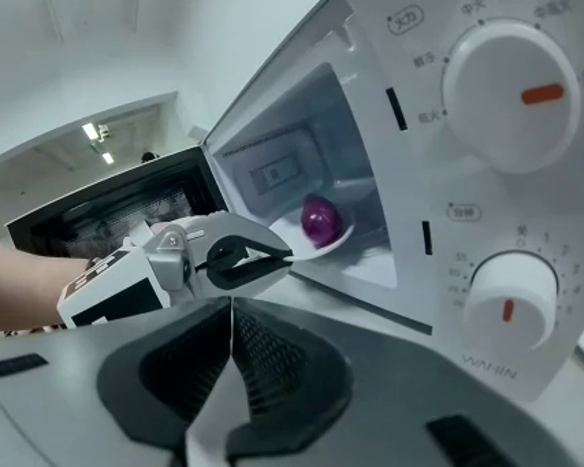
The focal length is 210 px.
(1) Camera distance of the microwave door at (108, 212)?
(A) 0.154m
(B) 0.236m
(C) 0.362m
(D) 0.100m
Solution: (B)
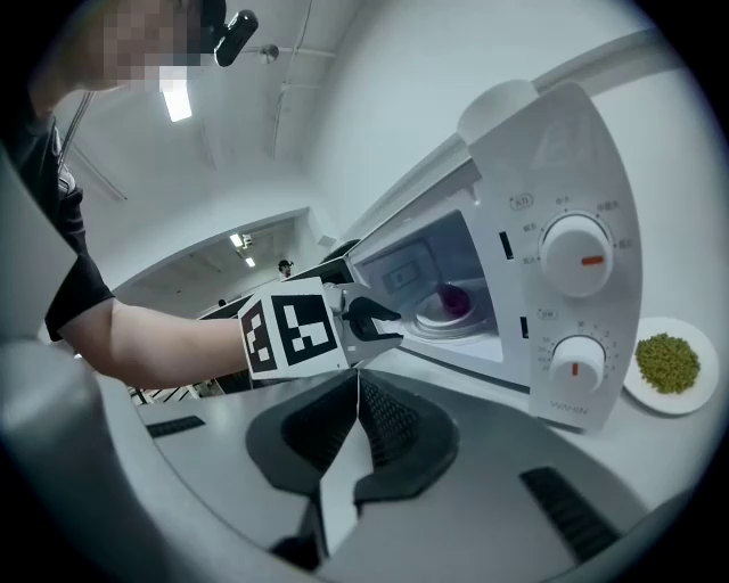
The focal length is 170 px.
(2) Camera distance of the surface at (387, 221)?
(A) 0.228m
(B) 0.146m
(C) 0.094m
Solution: (A)
